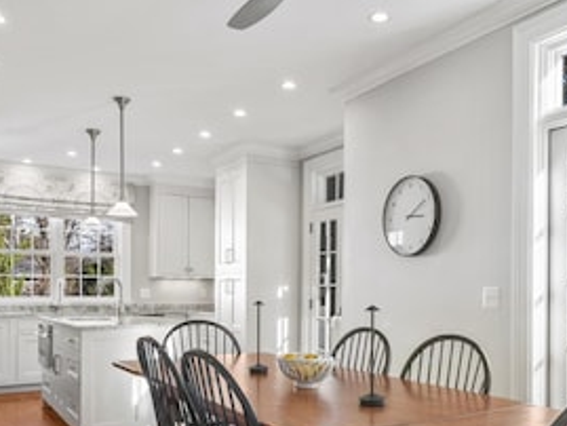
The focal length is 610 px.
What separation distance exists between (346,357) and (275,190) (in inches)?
109

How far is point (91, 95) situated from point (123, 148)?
1460mm

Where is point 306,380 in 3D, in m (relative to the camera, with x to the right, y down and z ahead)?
(0.10, 0.72, 2.53)

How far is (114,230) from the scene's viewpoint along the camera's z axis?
813 cm

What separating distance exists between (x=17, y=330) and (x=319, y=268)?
347 centimetres

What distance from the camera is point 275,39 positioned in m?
4.03

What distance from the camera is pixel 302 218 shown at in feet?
22.5

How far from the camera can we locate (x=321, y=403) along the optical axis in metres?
2.20

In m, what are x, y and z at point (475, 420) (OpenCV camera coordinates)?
(0.64, 0.69, 1.91)

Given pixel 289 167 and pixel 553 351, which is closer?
pixel 553 351

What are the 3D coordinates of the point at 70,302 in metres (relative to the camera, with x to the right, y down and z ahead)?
(-2.64, 1.16, 7.76)

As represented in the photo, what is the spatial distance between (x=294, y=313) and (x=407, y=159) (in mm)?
2976

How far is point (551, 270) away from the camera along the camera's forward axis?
10.5 ft

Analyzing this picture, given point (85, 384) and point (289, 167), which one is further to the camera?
point (289, 167)

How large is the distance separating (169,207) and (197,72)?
3.65 metres

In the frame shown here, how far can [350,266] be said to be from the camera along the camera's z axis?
4.68 meters

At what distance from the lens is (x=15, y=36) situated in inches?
160

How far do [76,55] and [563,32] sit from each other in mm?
3029

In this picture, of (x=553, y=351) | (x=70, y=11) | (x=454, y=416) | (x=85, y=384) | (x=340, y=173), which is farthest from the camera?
(x=340, y=173)

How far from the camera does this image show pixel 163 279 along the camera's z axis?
26.5 feet

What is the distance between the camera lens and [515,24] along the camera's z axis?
3453 mm

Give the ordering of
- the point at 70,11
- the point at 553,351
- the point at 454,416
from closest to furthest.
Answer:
the point at 454,416
the point at 553,351
the point at 70,11
